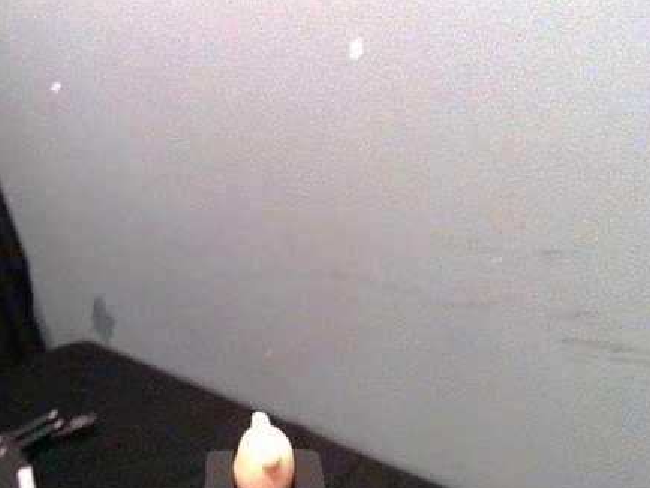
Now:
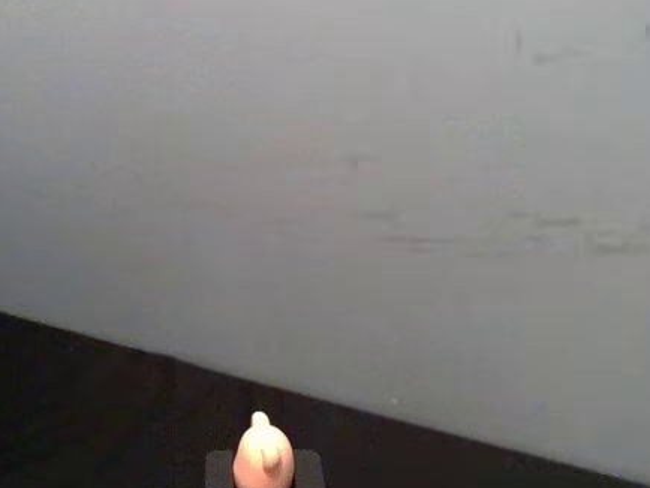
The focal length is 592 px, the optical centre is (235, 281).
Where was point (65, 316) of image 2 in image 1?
[191, 369]
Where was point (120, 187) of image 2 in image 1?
[266, 253]
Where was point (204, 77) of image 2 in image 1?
[373, 152]
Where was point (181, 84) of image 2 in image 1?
[346, 157]
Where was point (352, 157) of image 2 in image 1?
[542, 250]
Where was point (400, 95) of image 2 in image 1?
[612, 189]
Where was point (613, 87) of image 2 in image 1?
out of view
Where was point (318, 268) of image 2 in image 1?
[486, 361]
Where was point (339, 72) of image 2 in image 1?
[536, 159]
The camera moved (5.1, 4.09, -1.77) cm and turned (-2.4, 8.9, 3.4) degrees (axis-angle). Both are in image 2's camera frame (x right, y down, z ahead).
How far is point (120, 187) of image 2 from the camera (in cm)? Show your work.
In image 1: (266, 253)
Lens distortion: small
Without the rotation = (266, 253) rotated by (2.4, -8.9, -3.4) degrees = (171, 229)
Shift in x = 171 - 120 = 51 px
Pixels from centre = 171 - 235 = -64 px
Depth = (focal length * move right - pixels from centre * move ahead) / shift = (592 * 5.1 - (-64) * (-1.77)) / 51 = (3019.2 - 113.28) / 51 = 2905.92 / 51 = 57.0 cm
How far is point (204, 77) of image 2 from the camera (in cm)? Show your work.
In image 1: (373, 152)
Lens distortion: small
Without the rotation = (373, 152) rotated by (2.4, -8.9, -3.4) degrees = (271, 124)
Shift in x = 271 - 204 = 67 px
Pixels from centre = 271 - 235 = 36 px
Depth = (focal length * move right - pixels from centre * move ahead) / shift = (592 * 5.1 - 36 * (-1.77)) / 67 = (3019.2 - (-63.72)) / 67 = 3082.92 / 67 = 46.0 cm
